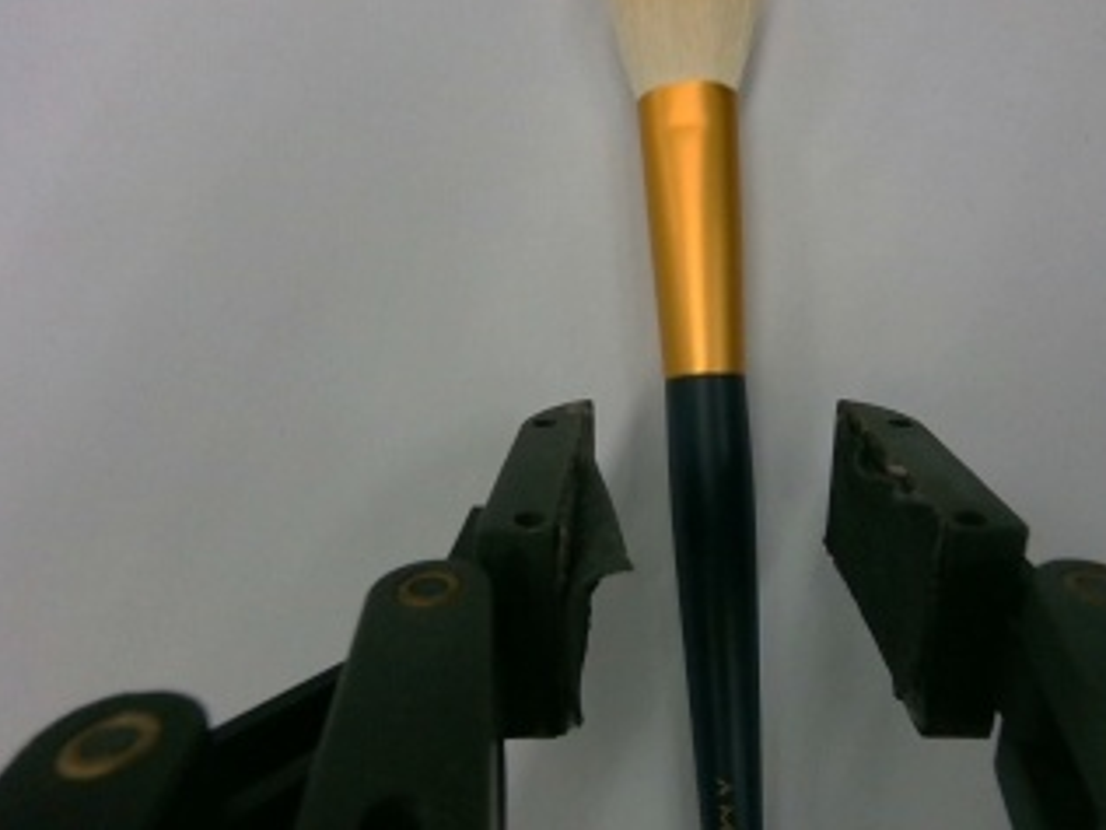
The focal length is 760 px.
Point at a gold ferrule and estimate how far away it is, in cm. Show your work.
Pixel: (687, 110)
Opposite edges: (652, 231), (740, 226)
Size in the image = √((740 − 652)² + (231 − 226)²) = 88 px
Actual size ≈ 1.4 cm
Distance = focal length × actual size ÷ size in the image = 760 × 1.4 ÷ 88 = 12.1 cm
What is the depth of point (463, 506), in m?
0.127
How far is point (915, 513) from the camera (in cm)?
7.6
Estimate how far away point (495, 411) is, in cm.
12.7
